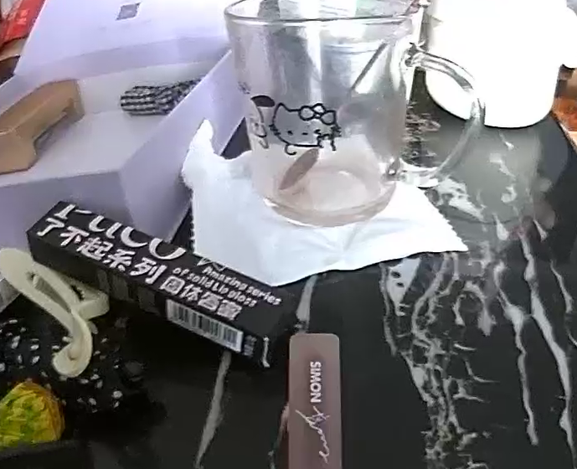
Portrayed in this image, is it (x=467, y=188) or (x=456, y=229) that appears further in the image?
(x=467, y=188)

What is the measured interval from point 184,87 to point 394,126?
213 millimetres

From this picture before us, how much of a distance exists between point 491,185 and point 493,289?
9.5 centimetres

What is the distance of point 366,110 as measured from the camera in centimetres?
21.6

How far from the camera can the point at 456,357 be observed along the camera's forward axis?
18.7 centimetres

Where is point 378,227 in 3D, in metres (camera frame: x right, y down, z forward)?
(0.044, -0.004, 0.253)

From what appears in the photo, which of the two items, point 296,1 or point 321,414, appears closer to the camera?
point 321,414

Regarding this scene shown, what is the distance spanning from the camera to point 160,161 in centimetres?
24.9

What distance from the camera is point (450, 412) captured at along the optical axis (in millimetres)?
167

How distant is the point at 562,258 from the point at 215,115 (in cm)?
21.8

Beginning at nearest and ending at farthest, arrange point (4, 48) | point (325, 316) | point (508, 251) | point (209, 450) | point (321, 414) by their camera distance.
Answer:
point (321, 414)
point (209, 450)
point (325, 316)
point (508, 251)
point (4, 48)

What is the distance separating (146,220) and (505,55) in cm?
24.8

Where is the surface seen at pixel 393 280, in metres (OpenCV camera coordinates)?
(0.046, 0.020, 0.226)

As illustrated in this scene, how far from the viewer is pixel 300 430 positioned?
0.12 m

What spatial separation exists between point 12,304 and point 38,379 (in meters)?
0.08

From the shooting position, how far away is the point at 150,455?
163 mm

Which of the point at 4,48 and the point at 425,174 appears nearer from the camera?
the point at 425,174

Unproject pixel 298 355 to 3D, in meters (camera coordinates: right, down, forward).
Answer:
(0.003, 0.031, 0.129)

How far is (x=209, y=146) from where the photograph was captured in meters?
0.31

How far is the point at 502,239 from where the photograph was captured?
0.807 ft

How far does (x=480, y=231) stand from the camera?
0.825 feet

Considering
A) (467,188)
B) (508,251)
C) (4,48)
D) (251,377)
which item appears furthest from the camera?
(4,48)

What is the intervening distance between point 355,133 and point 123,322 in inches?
5.08
